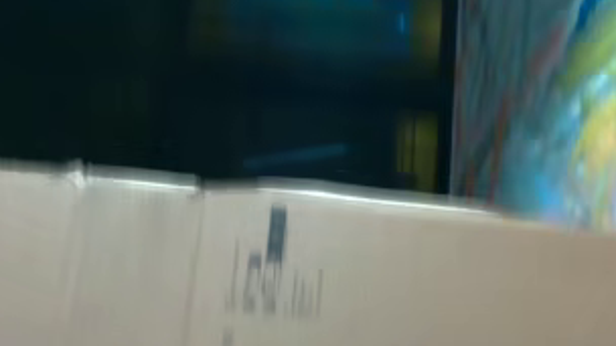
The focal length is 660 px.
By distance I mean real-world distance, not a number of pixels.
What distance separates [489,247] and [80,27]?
91.70 inches

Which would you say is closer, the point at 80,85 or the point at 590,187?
the point at 590,187

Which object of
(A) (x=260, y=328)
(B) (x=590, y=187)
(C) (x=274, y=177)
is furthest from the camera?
(C) (x=274, y=177)

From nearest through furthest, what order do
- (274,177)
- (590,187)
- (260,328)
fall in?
(260,328)
(590,187)
(274,177)

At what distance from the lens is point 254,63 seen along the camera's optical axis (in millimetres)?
2689

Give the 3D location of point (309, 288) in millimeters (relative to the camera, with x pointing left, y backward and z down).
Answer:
(-1, -763, 134)

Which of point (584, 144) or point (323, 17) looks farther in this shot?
point (323, 17)

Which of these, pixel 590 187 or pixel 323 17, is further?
pixel 323 17

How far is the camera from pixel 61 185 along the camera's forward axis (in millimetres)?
771

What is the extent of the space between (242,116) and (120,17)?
66.1 cm

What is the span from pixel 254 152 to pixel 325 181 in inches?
11.89

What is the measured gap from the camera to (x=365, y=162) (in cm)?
262.4

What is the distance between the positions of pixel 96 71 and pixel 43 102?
240mm

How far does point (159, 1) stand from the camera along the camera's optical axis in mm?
2728

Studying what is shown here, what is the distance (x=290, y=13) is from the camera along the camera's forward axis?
2741 millimetres

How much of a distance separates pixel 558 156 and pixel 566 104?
0.12 meters

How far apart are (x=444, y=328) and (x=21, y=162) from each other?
221.6 centimetres

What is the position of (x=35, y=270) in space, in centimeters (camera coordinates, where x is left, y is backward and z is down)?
(31.4, -75.0, 11.2)

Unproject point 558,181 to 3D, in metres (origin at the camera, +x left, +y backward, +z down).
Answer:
(-0.576, -1.521, 0.019)

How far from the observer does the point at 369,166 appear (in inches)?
103.16

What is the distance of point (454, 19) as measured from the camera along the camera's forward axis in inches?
108.87

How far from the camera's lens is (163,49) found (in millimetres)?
2683

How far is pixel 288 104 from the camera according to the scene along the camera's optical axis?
266.0 cm
